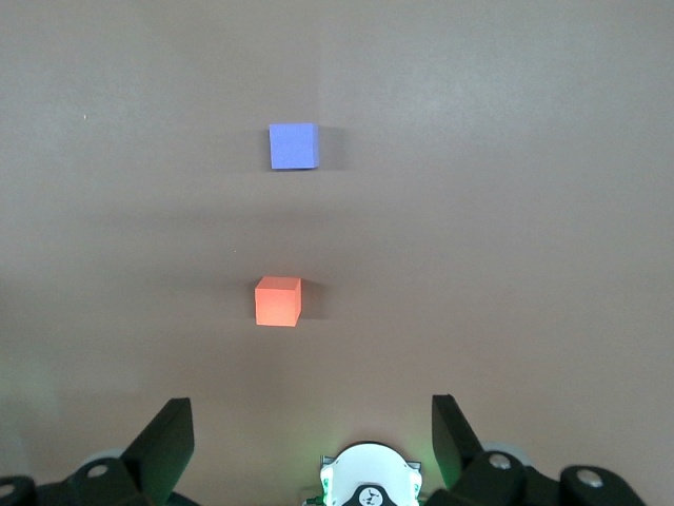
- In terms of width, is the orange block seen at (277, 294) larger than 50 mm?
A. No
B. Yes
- B
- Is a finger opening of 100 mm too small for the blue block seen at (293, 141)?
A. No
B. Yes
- A
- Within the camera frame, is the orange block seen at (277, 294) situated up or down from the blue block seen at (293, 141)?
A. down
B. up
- A
